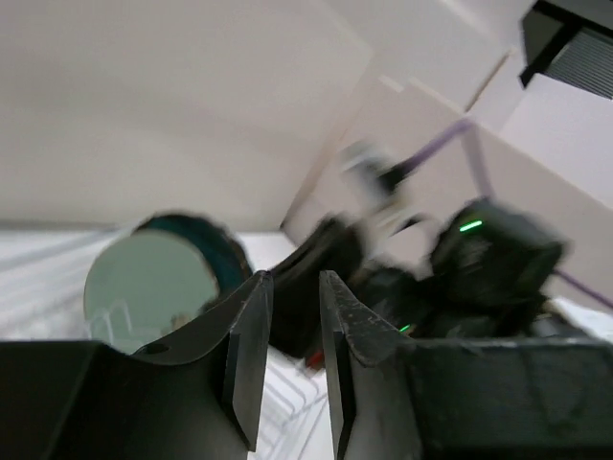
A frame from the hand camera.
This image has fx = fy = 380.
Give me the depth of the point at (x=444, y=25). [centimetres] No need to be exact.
107

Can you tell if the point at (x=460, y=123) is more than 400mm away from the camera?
Yes

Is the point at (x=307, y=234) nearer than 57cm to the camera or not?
No

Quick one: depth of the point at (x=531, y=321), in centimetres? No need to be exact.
27

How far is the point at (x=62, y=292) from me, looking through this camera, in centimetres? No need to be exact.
55

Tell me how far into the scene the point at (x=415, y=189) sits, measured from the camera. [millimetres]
943

